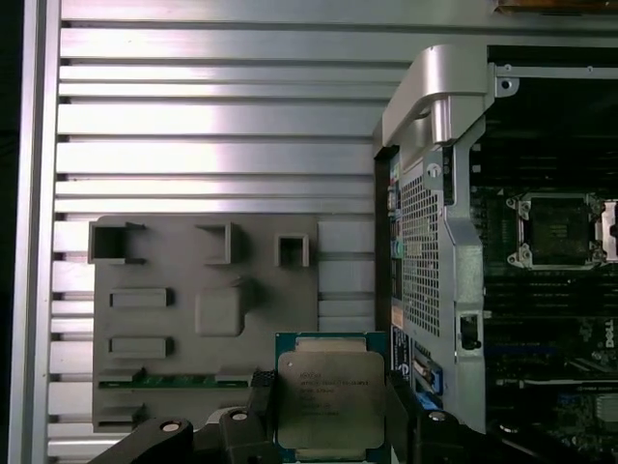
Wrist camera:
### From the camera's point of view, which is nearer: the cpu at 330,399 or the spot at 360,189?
The nearer one is the cpu at 330,399.

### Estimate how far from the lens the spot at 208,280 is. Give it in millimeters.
The camera is 376 millimeters from the spot at 208,280.

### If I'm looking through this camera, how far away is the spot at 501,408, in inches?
Close to 14.3 inches.

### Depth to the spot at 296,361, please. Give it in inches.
About 5.9 inches from the camera.

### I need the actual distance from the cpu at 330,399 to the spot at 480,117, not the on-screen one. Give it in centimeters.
Best guess: 19.1 centimeters.

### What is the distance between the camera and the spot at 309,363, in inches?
I'd estimate 5.9 inches.

